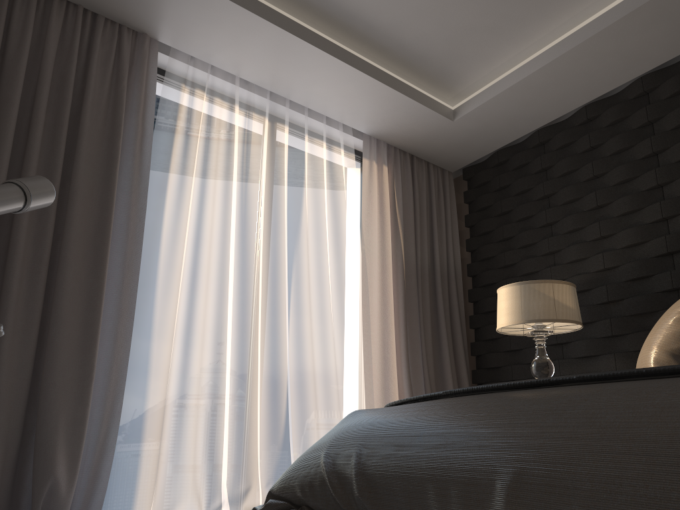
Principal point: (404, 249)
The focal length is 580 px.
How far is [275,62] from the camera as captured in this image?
10.9 feet

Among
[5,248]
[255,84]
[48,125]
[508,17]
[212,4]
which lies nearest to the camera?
[5,248]

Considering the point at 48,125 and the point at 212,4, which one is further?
the point at 212,4

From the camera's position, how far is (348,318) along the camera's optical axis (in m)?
3.71

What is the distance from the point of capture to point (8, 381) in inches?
87.6

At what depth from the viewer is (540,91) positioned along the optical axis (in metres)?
3.64

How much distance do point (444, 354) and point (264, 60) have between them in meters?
2.24

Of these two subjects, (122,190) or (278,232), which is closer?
(122,190)

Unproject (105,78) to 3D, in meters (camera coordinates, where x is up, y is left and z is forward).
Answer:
(0.84, 1.46, 2.86)

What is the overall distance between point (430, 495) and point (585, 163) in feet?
9.89

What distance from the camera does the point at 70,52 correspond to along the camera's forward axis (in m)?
2.76

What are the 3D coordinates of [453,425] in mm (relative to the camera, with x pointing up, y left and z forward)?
(-367, -102, 1216)

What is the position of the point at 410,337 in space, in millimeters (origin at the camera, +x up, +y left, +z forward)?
(-604, -39, 3989)

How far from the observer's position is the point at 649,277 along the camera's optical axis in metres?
3.27

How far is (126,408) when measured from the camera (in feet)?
8.72

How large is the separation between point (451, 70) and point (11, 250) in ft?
8.52

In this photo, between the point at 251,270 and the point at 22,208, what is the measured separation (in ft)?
4.38

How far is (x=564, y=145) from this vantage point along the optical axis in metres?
3.90

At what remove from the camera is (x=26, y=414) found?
2.33 meters

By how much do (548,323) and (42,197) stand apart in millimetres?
2584

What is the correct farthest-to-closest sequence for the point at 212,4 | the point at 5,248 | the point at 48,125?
the point at 212,4, the point at 48,125, the point at 5,248

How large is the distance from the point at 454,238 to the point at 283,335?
1810mm
